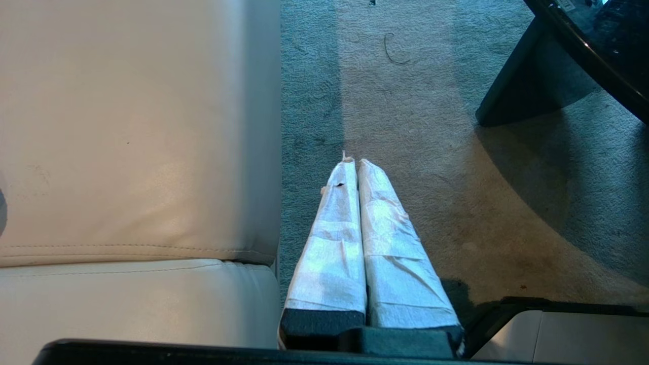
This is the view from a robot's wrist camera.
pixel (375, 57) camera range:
77 cm
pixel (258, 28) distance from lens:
36 cm
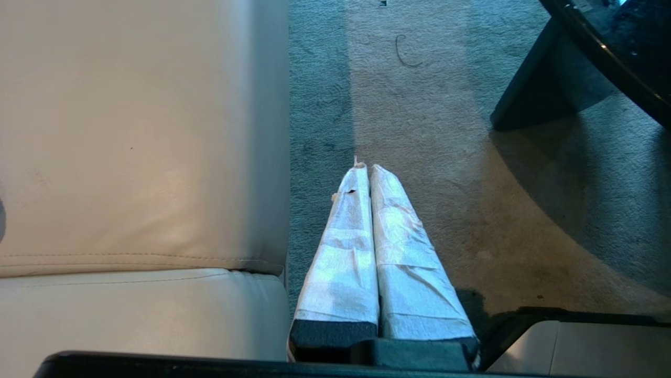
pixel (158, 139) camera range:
26 cm
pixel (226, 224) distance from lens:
26 cm
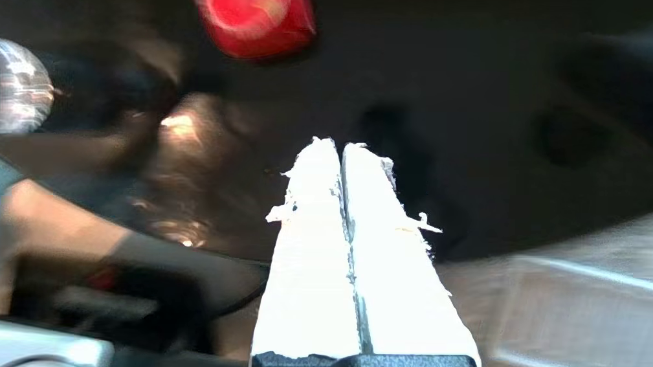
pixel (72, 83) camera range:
29 cm
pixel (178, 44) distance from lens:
28 cm
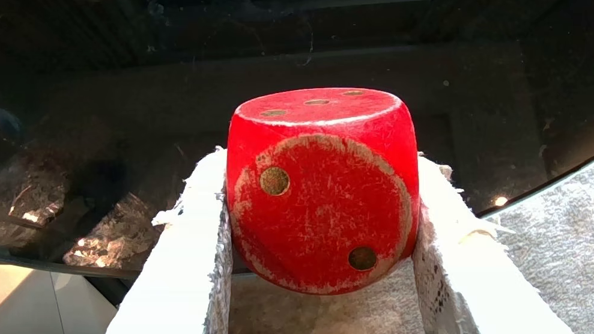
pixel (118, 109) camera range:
22 cm
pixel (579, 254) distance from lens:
63 cm
